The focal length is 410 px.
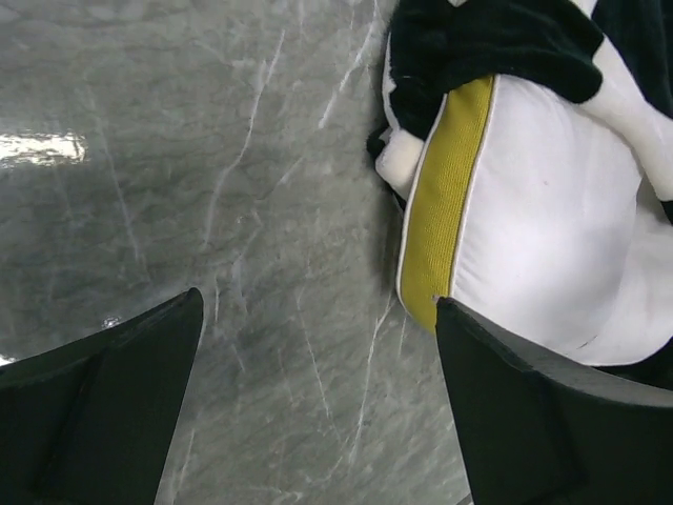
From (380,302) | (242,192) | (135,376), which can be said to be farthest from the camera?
(380,302)

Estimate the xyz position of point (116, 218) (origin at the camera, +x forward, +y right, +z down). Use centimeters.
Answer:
(19.8, -10.6, -1.8)

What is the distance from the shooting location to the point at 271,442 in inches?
10.52

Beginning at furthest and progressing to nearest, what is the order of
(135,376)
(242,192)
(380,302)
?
(380,302), (242,192), (135,376)

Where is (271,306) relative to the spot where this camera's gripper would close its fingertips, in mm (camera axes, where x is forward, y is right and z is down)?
(105, -33, 14)

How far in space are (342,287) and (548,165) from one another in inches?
5.96

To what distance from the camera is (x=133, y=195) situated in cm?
20.1

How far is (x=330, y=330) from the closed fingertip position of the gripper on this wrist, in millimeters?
138

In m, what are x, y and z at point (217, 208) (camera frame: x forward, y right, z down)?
(0.226, -0.065, -0.026)

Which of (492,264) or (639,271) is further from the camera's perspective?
(639,271)

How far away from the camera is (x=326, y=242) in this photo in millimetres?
272

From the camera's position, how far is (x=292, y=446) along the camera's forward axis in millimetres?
278

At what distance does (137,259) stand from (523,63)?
0.241 m

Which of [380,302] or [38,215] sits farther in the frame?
[380,302]

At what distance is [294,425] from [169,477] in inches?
3.21

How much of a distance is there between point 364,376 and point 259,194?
0.158m

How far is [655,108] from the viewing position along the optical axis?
31.5 centimetres

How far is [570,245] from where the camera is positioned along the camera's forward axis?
27.1 centimetres

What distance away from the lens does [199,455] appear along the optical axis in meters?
0.239

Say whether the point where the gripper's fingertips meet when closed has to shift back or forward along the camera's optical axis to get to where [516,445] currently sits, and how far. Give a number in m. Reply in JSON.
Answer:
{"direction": "back", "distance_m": 0.067}

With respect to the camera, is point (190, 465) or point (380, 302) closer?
point (190, 465)

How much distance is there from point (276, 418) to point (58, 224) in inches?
6.67

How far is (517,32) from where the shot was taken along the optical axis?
24.3cm

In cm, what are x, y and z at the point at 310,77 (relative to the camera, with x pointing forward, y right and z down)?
(24.9, -1.5, -10.8)

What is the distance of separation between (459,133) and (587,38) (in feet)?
0.357

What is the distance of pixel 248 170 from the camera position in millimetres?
234

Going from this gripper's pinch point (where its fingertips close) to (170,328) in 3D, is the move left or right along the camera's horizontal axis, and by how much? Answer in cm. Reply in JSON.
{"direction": "left", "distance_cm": 4.3}
